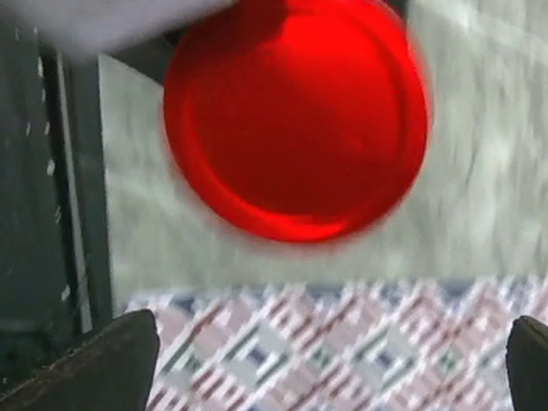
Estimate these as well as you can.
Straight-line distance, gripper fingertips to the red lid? 2.1 in
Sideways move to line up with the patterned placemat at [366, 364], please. right 0.5 in
